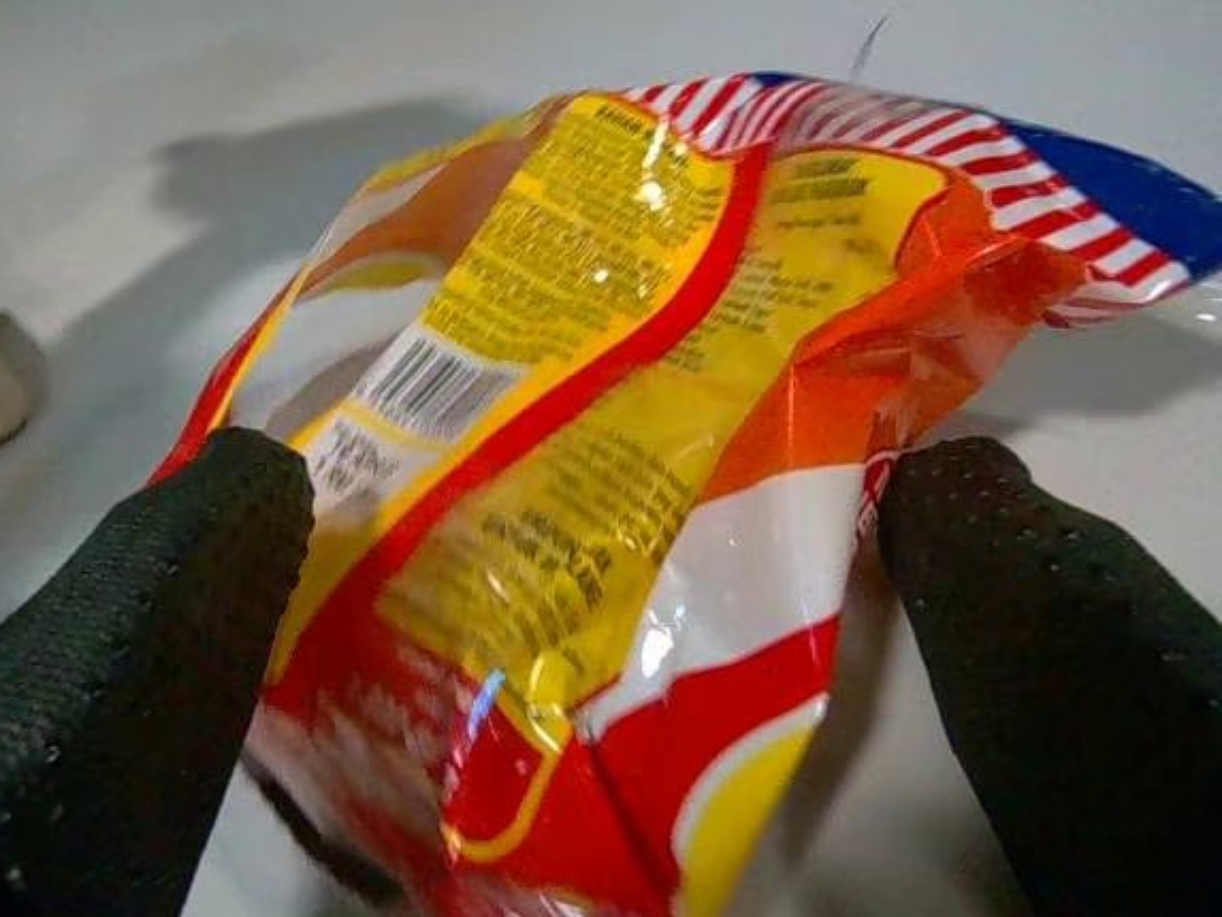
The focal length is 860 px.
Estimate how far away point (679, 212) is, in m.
0.117
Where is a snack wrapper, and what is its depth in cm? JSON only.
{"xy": [602, 455], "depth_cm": 9.4}
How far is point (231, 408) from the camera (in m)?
0.131
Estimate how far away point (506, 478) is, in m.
0.097
